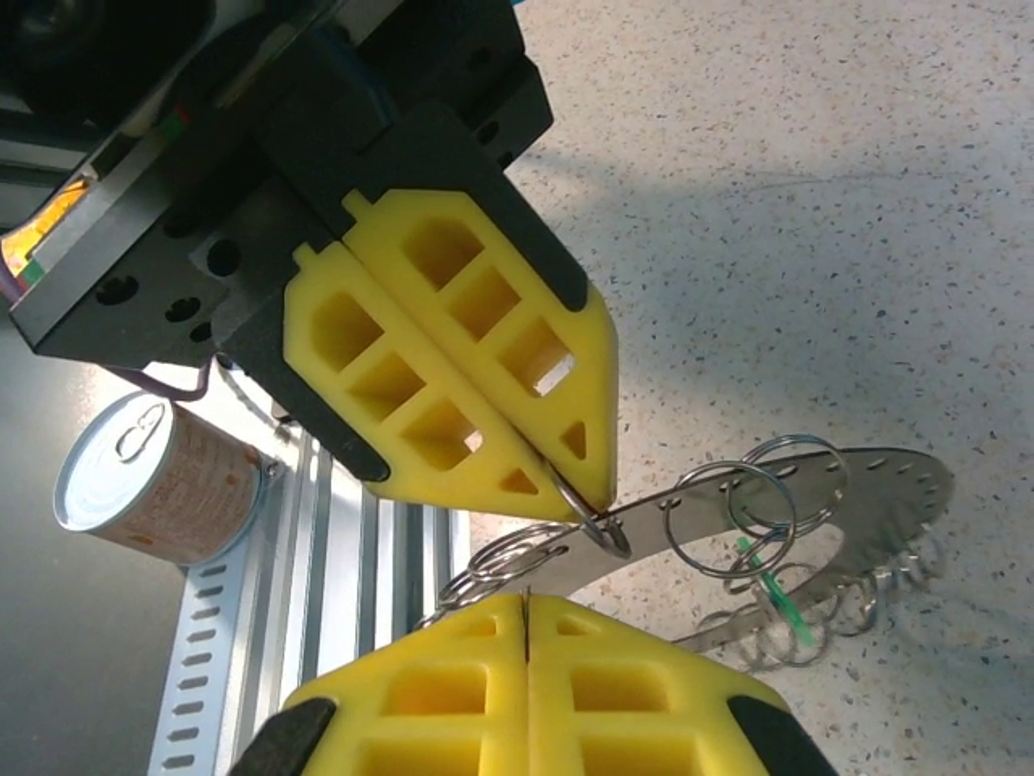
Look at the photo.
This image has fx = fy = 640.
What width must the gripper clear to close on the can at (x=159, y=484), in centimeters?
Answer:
9.6 centimeters.
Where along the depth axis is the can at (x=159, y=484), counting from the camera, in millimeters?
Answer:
288 millimeters.
